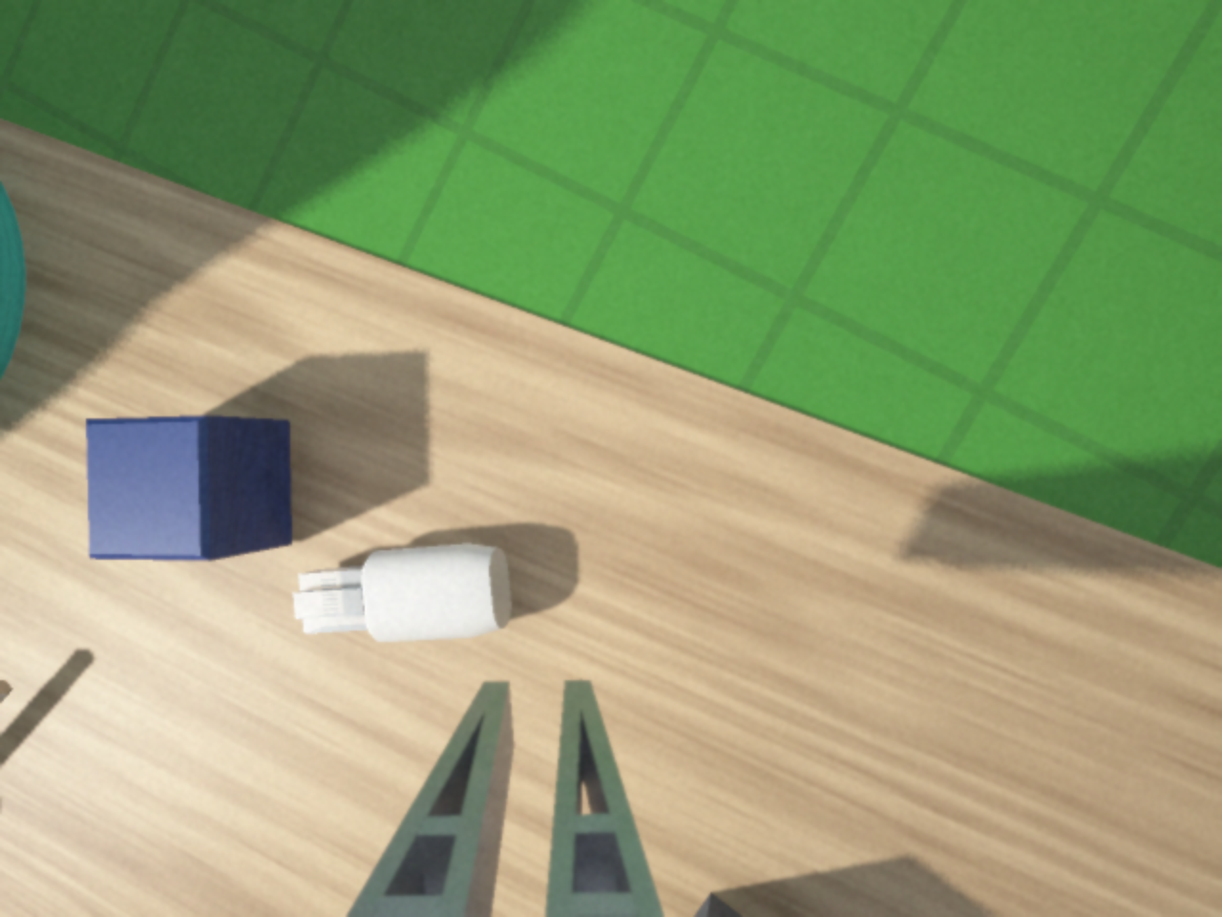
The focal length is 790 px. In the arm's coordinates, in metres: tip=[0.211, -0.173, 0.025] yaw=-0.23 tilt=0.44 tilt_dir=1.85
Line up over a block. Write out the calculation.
Block: at (188, 488)
Spot straight below the gripper: (610, 637)
Offset right in the image ≈ -0.071 m
Offset up in the image ≈ 0.030 m
Image right, in the arm's axes = (cos(yaw), sin(yaw)) = (cos(-0.23), sin(-0.23)) = (0.974, -0.228)
Image up, in the arm's axes = (-sin(yaw), cos(yaw)) = (0.228, 0.974)
Move = offset right * image right + offset up * image up = -0.071 * (0.974, -0.228) + 0.030 * (0.228, 0.974) = (-0.062, 0.045) m
Target = tip + move = (0.211, -0.173) + (-0.062, 0.045) = (0.149, -0.128) m
Length of the move = sqrt((-0.062)^2 + 0.045^2) = 0.077 m
Already lined up (within 0.02 m)? 0.077 >= 0.02, so no
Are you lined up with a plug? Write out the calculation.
Plug: at (411, 595)
Spot straight below the gripper: (610, 637)
Offset right in the image ≈ -0.035 m
Offset up in the image ≈ 0.009 m
Image right, in the arm's axes = (cos(yaw), sin(yaw)) = (cos(-0.23), sin(-0.23)) = (0.974, -0.228)
Image up, in the arm's axes = (-sin(yaw), cos(yaw)) = (0.228, 0.974)
Move = offset right * image right + offset up * image up = -0.035 * (0.974, -0.228) + 0.009 * (0.228, 0.974) = (-0.032, 0.017) m
Target = tip + move = (0.211, -0.173) + (-0.032, 0.017) = (0.179, -0.156) m
Length of the move = sqrt((-0.032)^2 + 0.017^2) = 0.036 m
Lined up (within 0.02 m)? 0.036 >= 0.02, so no
